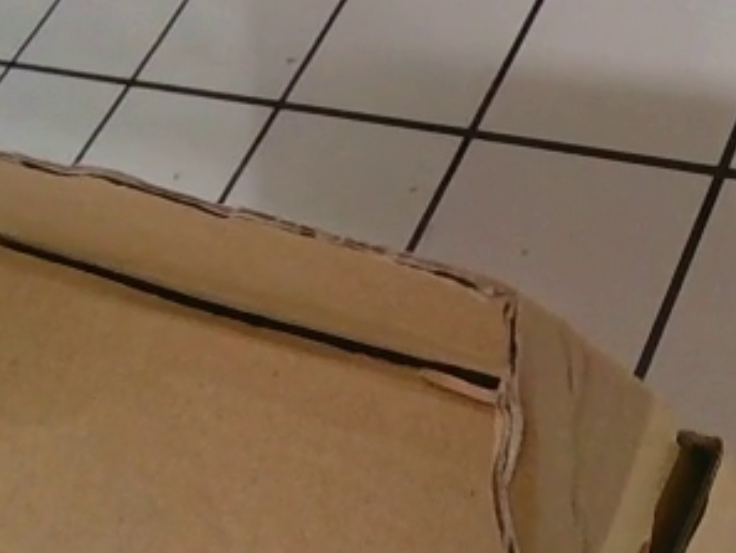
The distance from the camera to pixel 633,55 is 34.9 centimetres.
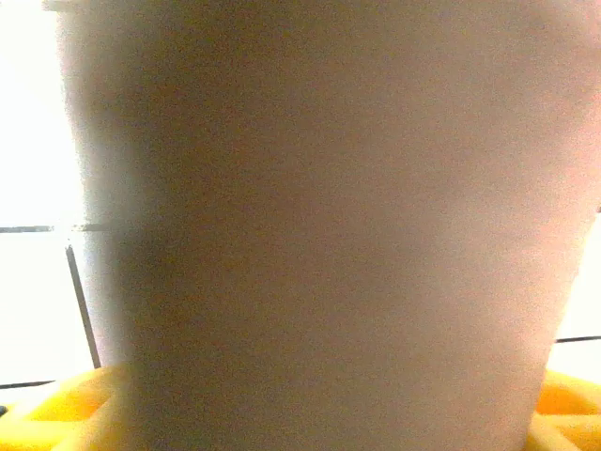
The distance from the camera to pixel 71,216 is 18.6 centimetres.
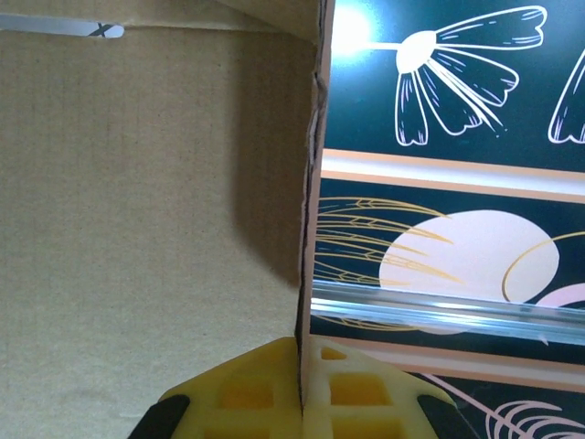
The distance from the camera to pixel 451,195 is 45.0 centimetres.
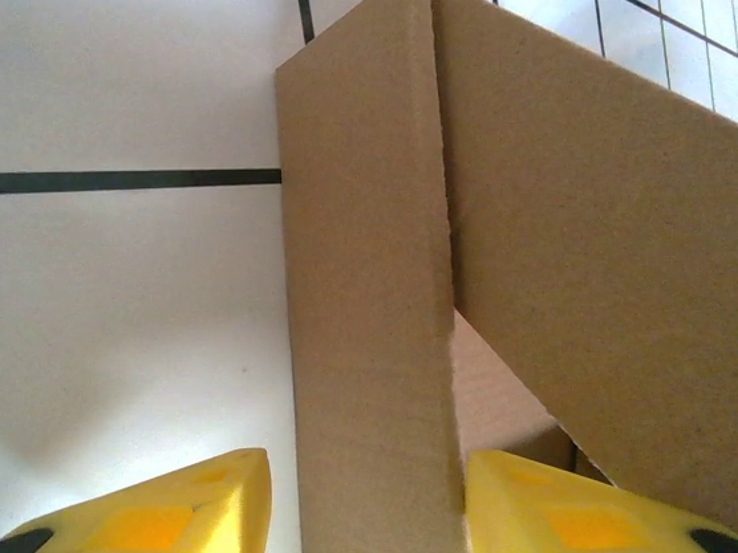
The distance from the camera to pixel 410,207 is 9.9 centimetres.
